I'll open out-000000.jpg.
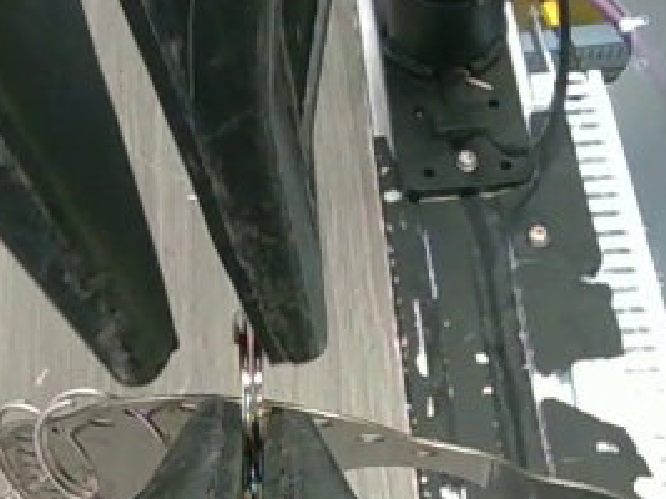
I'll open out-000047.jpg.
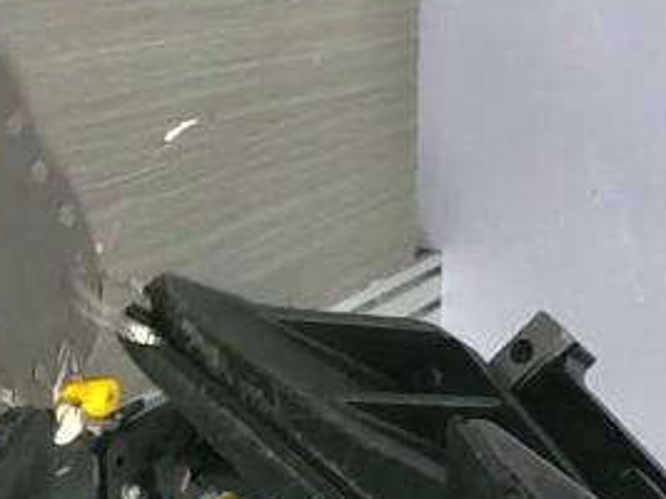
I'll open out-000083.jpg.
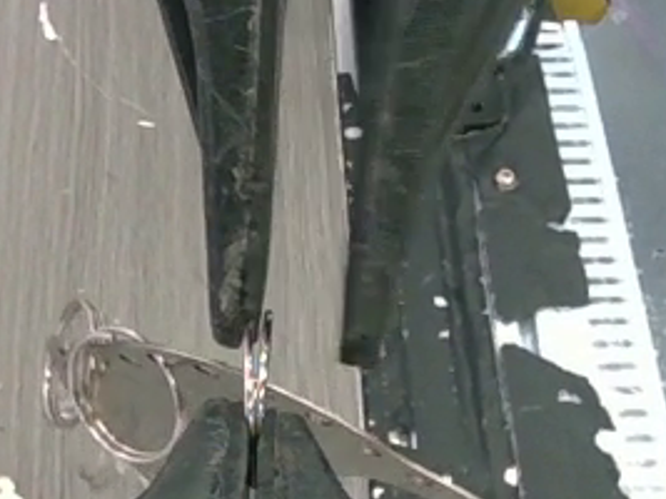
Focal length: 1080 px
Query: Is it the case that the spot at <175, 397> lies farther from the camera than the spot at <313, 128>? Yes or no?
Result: No
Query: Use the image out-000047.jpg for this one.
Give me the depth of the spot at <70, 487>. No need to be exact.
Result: 58cm
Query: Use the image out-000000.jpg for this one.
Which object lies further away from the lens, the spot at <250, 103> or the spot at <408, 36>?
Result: The spot at <408, 36>
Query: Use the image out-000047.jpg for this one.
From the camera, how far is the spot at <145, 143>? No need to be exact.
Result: 60cm
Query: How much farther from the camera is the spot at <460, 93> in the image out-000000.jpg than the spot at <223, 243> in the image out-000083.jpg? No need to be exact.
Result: 45cm
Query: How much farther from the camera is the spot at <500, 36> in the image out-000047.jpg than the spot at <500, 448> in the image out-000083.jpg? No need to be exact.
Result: 39cm
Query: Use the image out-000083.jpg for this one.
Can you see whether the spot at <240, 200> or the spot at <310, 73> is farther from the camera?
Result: The spot at <310, 73>
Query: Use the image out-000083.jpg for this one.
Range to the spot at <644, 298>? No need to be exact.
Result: 49cm
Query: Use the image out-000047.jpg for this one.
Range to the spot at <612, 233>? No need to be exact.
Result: 84cm
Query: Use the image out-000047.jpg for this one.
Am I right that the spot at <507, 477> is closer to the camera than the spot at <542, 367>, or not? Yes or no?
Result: Yes
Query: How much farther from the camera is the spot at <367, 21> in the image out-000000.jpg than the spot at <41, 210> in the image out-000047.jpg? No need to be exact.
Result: 8cm
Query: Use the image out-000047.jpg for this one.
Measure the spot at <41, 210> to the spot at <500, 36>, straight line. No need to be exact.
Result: 44cm
